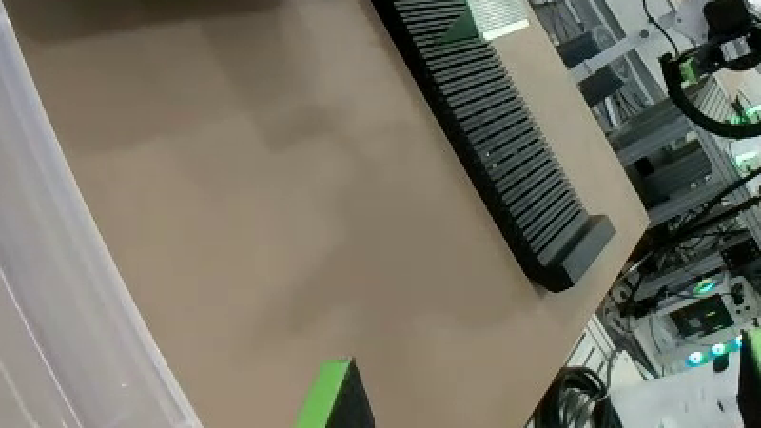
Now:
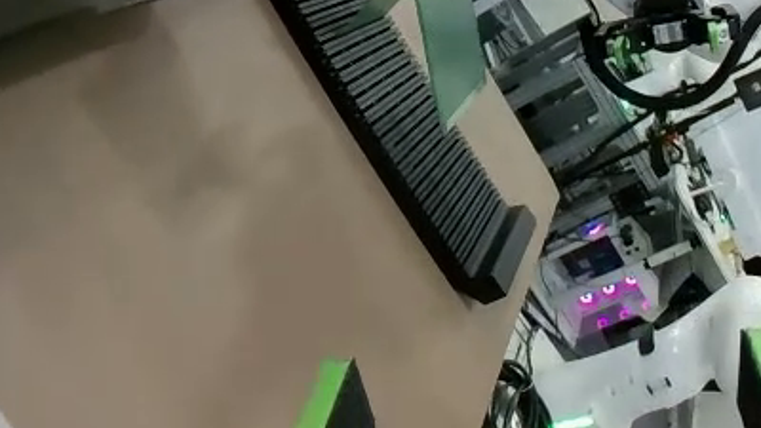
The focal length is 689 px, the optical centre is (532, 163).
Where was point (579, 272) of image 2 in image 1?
[689, 332]
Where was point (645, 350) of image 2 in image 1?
[719, 368]
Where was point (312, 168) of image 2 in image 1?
[401, 149]
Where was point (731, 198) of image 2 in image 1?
out of view
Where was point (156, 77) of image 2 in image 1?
[268, 53]
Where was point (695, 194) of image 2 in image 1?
out of view
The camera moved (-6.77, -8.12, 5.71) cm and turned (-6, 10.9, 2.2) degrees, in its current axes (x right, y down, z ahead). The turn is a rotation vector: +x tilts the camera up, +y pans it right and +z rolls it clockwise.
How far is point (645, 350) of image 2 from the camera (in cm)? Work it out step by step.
In image 1: (719, 368)
Lens distortion: too large to triangulate
Depth by eye ≈ 95.2 cm
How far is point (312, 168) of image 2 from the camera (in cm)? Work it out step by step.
In image 1: (401, 149)
Lens distortion: small
Without the rotation = (401, 149) rotated by (6, -10.9, -2.2) degrees = (255, 81)
Disparity in y = 81 - 168 = -87 px
Pixels from centre = 81 - 163 = -82 px
Depth = (focal length · move down - pixels from centre · move ahead) / disparity = (689 · (-8.12) - (-82) · 5.71) / (-87) = (-5594.68 - (-468.22)) / (-87) = -5126.46 / (-87) = 58.9 cm
